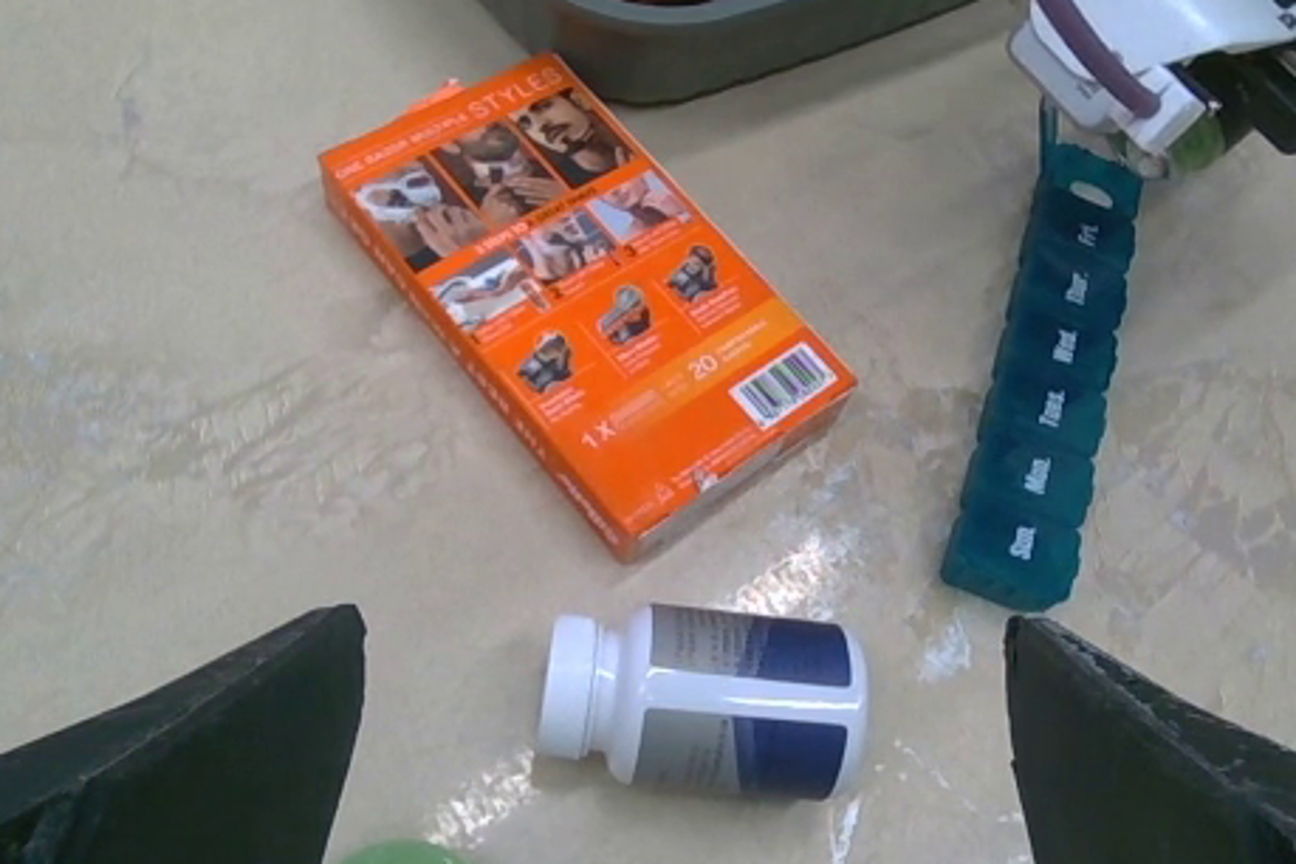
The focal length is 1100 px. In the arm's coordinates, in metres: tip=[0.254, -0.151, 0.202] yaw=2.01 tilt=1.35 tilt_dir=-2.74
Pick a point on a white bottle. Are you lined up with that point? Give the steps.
White bottle: pixel (701, 701)
Spot straight below the gripper: (596, 862)
Offset right in the picture: about 0.023 m
Offset up in the picture: about 0.033 m
Picture right, in the arm's axes = (cos(yaw), sin(yaw)) = (cos(2.01), sin(2.01)) = (-0.425, 0.905)
Picture up, in the arm's axes = (-sin(yaw), cos(yaw)) = (-0.905, -0.425)
Move = offset right * picture right + offset up * picture up = 0.023 * (-0.425, 0.905) + 0.033 * (-0.905, -0.425) = (-0.040, 0.007) m
Goal = tip + move = (0.254, -0.151) + (-0.040, 0.007) = (0.214, -0.144) m
Length of the move = sqrt((-0.040)^2 + 0.007^2) = 0.041 m
Lined up (within 0.02 m)? 0.041 >= 0.02, so no
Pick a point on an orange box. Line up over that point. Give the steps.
Orange box: pixel (625, 337)
Spot straight below the gripper: (596, 862)
Offset right in the picture: about -0.001 m
Offset up in the picture: about 0.161 m
Picture right, in the arm's axes = (cos(yaw), sin(yaw)) = (cos(2.01), sin(2.01)) = (-0.425, 0.905)
Picture up, in the arm's axes = (-sin(yaw), cos(yaw)) = (-0.905, -0.425)
Move = offset right * picture right + offset up * picture up = -0.001 * (-0.425, 0.905) + 0.161 * (-0.905, -0.425) = (-0.145, -0.069) m
Goal = tip + move = (0.254, -0.151) + (-0.145, -0.069) = (0.109, -0.220) m
Length of the move = sqrt((-0.145)^2 + (-0.069)^2) = 0.161 m
Already lined up (within 0.02 m)? 0.161 >= 0.02, so no
